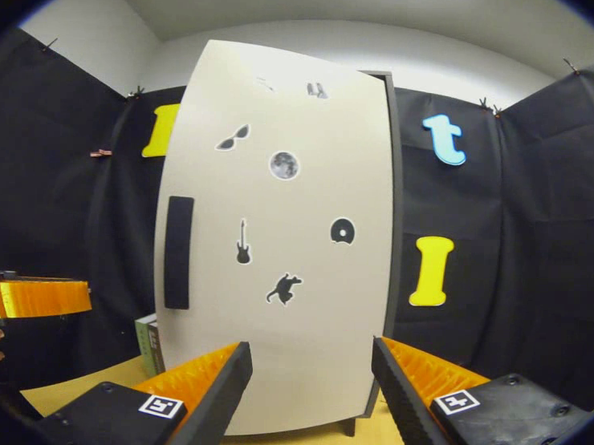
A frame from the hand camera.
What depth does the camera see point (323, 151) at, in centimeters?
I'd estimate 36.5 centimeters.
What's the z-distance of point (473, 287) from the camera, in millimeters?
About 829 millimeters.
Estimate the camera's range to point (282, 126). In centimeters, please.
Approximately 34.6 centimeters.
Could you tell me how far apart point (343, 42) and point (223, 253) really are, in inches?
Roughly 53.2 inches.
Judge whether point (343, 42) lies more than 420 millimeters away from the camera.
Yes.
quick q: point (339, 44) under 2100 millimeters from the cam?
Yes.
